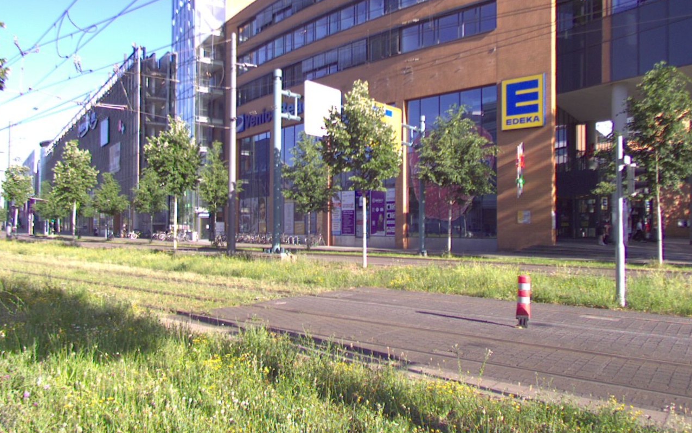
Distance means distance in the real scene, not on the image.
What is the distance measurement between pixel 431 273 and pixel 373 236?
25.3 m

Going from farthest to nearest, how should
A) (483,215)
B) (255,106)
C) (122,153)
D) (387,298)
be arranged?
(122,153) > (255,106) > (483,215) > (387,298)

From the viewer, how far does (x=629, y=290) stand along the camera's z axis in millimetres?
11705

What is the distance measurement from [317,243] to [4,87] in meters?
34.6

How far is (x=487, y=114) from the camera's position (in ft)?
126

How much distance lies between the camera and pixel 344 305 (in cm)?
1117

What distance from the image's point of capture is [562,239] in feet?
124

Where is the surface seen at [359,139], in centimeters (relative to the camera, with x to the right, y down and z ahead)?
(41, -242, 1742)

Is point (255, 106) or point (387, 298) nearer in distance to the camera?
point (387, 298)

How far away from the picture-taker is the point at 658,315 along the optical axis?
10501 millimetres

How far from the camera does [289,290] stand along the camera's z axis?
46.1 ft

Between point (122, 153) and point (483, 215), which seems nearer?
point (483, 215)

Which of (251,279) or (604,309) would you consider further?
(251,279)

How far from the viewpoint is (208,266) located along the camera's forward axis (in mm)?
18991

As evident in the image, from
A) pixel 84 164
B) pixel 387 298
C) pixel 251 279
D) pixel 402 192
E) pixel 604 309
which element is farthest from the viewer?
pixel 402 192

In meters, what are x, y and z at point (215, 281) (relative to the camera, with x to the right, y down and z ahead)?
(-3.99, 1.92, 16.21)

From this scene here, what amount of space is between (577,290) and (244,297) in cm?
806

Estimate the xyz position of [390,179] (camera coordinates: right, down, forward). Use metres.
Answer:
(1.44, -1.20, 18.00)

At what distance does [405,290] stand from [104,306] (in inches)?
287

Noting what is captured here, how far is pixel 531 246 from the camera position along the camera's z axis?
33.2 meters

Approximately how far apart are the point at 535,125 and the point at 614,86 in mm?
5140

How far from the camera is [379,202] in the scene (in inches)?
1603

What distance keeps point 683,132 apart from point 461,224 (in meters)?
15.1
